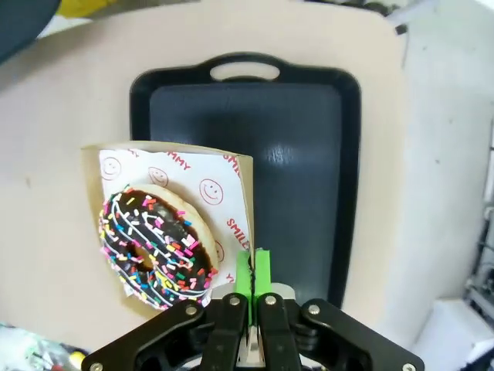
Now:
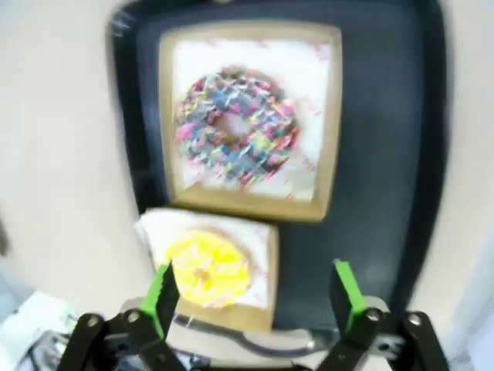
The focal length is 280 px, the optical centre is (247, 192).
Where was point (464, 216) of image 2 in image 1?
[374, 225]
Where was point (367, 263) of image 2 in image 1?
[309, 264]
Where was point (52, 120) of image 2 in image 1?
[52, 161]
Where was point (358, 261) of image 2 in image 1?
[303, 263]
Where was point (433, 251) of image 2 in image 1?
[355, 251]
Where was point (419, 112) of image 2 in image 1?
[337, 159]
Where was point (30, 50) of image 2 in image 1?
[31, 95]
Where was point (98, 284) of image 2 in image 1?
[82, 310]
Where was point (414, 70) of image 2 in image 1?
[334, 133]
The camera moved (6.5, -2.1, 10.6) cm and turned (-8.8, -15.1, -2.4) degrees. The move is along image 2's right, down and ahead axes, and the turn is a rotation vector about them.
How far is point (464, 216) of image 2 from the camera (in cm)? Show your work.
Same point in image 1: (374, 225)
Lens distortion: too large to triangulate
Depth ≈ 21.9 cm
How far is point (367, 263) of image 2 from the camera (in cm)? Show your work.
Same point in image 1: (309, 264)
Lens distortion: too large to triangulate
Depth ≈ 26.1 cm
